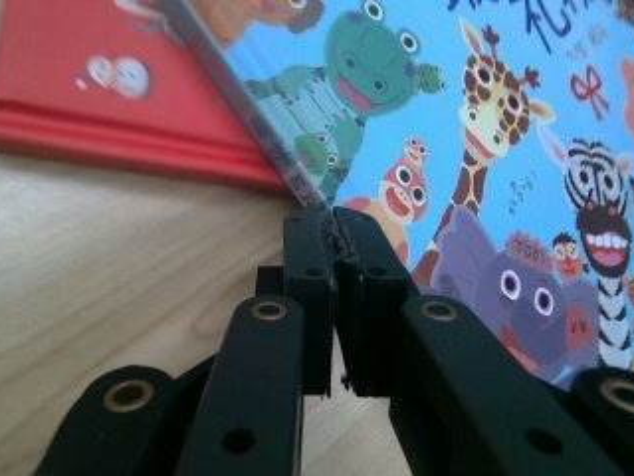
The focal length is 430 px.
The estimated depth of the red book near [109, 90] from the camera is 95 mm.
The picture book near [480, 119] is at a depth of 154 mm.
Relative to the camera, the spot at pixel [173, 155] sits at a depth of 101 mm.
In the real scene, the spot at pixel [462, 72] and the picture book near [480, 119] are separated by 18 mm, point to point.
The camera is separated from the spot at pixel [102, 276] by 97 mm.
